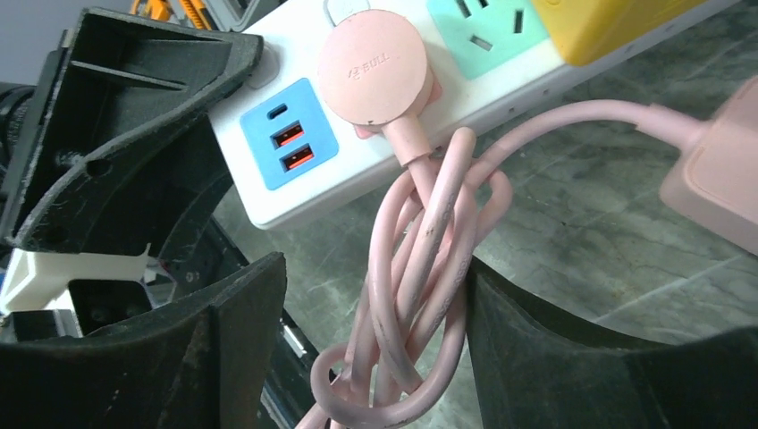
Q: If the white power strip at (288, 198) were picked up and set down right beside the yellow cube adapter at (593, 26), would it have moved mostly toward the camera or away from the camera?
1) away from the camera
2) toward the camera
A: 2
Q: With one ping from a sonar on the camera, would it pick up the echo off the yellow cube adapter at (593, 26) before the one off the white power strip at (288, 198)?
1) no
2) yes
A: 2
Q: Gripper shoves the yellow cube adapter at (593, 26) sideways, camera view: which way does it go, right or left?
1) left
2) right
A: 2
Q: Suppose the yellow cube adapter at (593, 26) and the white power strip at (288, 198) swapped positions. From the camera's view, which side of the white power strip at (288, 198) would the yellow cube adapter at (593, 26) sit on, right or left?
1) left
2) right
A: 1
